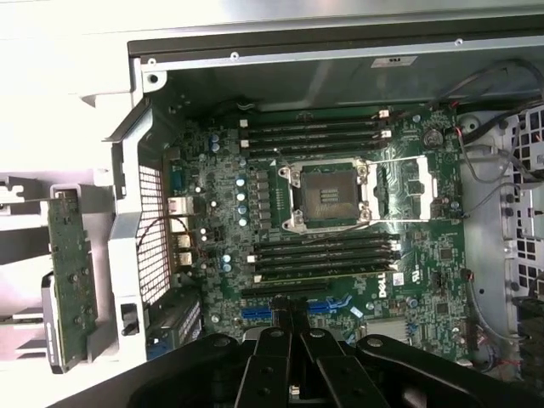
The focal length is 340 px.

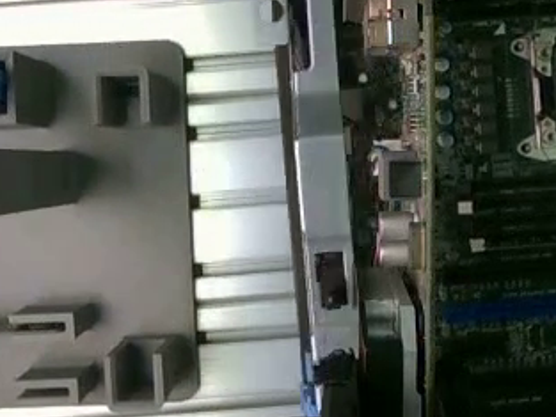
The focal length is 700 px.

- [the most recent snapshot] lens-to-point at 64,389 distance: 403 millimetres
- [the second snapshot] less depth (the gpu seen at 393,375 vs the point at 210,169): the gpu seen at 393,375
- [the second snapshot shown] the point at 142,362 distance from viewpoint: 405 millimetres
